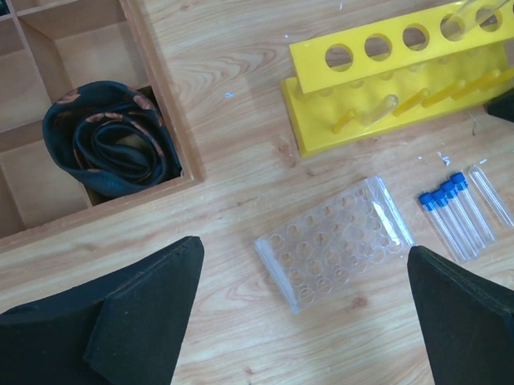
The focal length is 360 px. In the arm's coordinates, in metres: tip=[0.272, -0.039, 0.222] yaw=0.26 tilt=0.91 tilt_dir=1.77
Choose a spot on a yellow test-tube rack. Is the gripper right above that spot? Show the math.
Yellow test-tube rack: at (354, 99)
Where the gripper would land: (287, 228)
Offset right in the picture: about 0.061 m
Offset up in the picture: about 0.127 m
Picture right, in the arm's axes = (cos(yaw), sin(yaw)) = (cos(0.26), sin(0.26)) = (0.966, 0.257)
Picture up, in the arm's axes = (-sin(yaw), cos(yaw)) = (-0.257, 0.966)
Move = offset right * picture right + offset up * picture up = 0.061 * (0.966, 0.257) + 0.127 * (-0.257, 0.966) = (0.026, 0.138) m
New position = tip + move = (0.272, -0.039) + (0.026, 0.138) = (0.298, 0.099) m
Distance to move = sqrt(0.026^2 + 0.138^2) = 0.140 m
Lined up (within 0.02 m)? 0.140 >= 0.02, so no
